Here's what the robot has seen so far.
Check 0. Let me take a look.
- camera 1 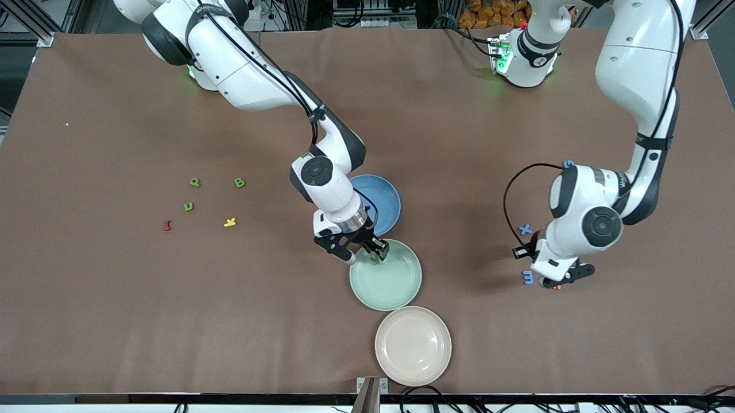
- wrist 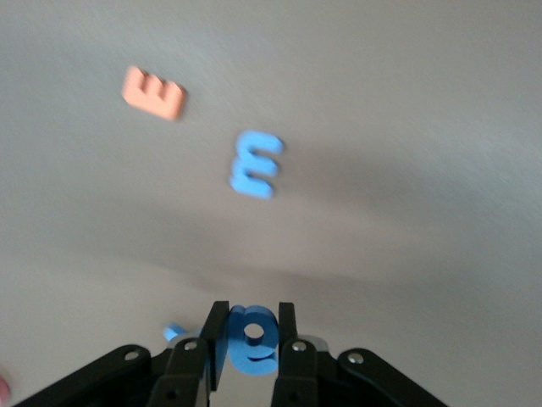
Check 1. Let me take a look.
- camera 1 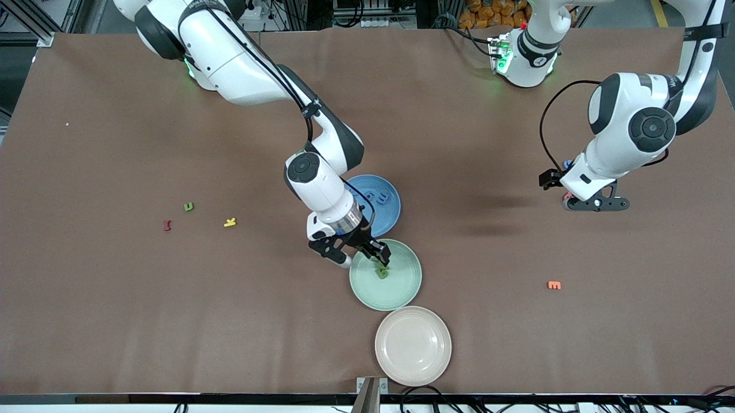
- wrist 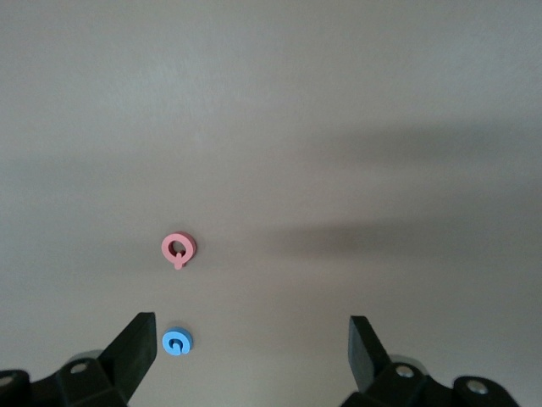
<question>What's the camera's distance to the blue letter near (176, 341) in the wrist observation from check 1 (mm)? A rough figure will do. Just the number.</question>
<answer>367</answer>
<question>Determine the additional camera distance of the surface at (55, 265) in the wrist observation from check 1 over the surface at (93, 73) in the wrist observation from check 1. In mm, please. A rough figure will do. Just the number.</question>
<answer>62</answer>
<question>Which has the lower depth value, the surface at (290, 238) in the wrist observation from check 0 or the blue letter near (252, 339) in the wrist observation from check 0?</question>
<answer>blue letter near (252, 339) in the wrist observation from check 0</answer>
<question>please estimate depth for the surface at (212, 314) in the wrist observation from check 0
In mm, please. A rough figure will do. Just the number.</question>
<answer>151</answer>
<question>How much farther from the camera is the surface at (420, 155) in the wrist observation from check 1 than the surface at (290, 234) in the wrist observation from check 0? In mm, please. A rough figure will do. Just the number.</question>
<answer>77</answer>
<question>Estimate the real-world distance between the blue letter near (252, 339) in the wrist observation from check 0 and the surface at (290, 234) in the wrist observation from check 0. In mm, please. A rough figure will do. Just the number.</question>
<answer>77</answer>
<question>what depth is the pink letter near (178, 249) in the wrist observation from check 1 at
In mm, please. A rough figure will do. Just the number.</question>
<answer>339</answer>
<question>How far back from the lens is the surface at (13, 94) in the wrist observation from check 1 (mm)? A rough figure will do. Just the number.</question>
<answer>310</answer>
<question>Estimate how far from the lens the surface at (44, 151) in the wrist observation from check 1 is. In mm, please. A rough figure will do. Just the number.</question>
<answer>323</answer>
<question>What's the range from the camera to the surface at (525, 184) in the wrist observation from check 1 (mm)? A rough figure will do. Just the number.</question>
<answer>289</answer>
